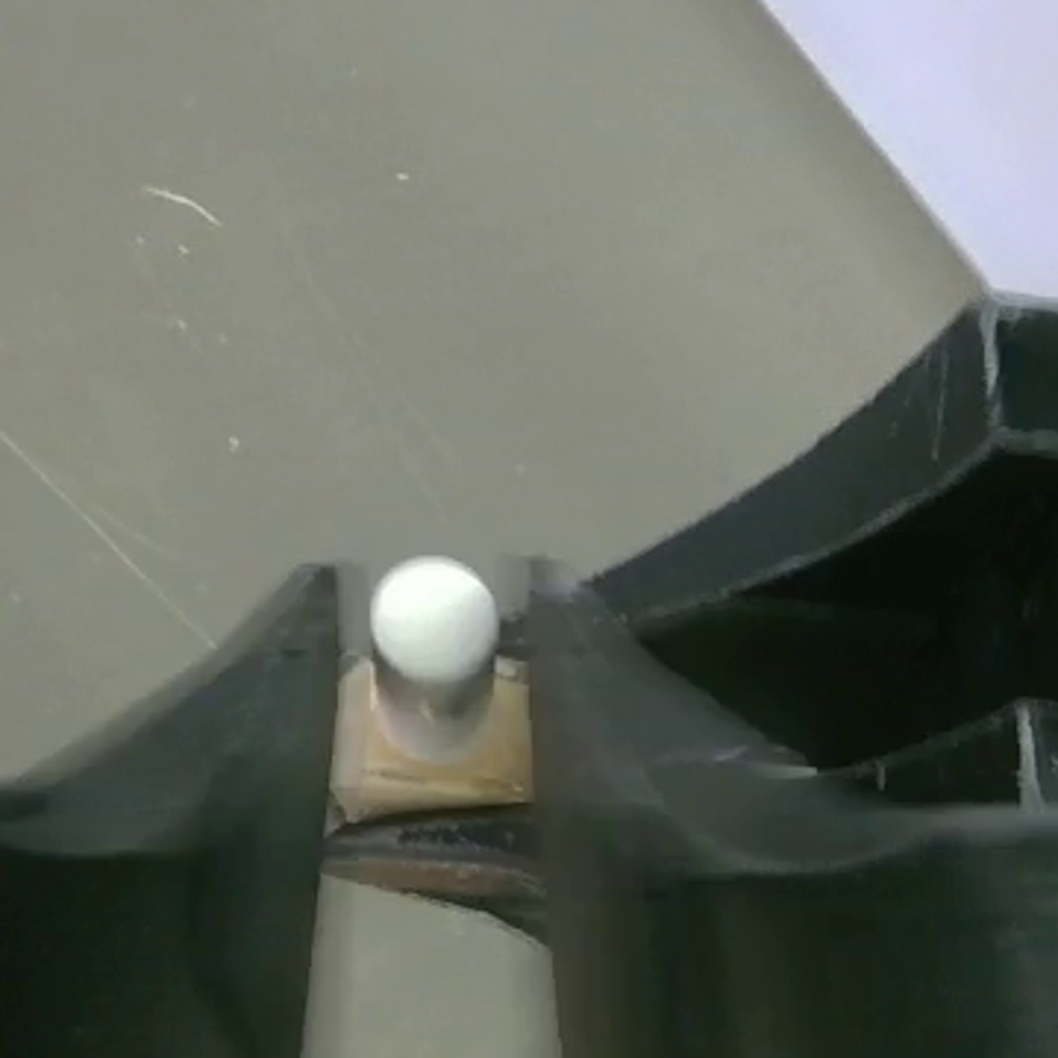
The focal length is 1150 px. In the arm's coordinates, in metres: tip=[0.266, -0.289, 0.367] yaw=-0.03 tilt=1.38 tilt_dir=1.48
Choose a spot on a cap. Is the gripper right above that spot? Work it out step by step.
Cap: pixel (433, 618)
Going straight down, the gripper lands at: (184, 906)
Gap right in the image ≈ -0.002 m
Gap up in the image ≈ -0.008 m (measured in the arm's xy plane; from this camera angle, the point appears above the landing spot)
Image right, in the arm's axes = (cos(yaw), sin(yaw)) = (cos(-0.03), sin(-0.03)) = (1.000, -0.030)
Image up, in the arm's axes = (-sin(yaw), cos(yaw)) = (0.030, 1.000)
Move = gap right × image right + gap up × image up = -0.002 × (1.000, -0.030) + (-0.008) × (0.030, 1.000) = (-0.002, -0.008) m
Goal = tip + move = (0.266, -0.289) + (-0.002, -0.008) = (0.264, -0.297) m
Distance to move = √((-0.002)² + (-0.008)²) = 0.008 m
Lined up (within 0.02 m)? 0.008 < 0.02, so yes
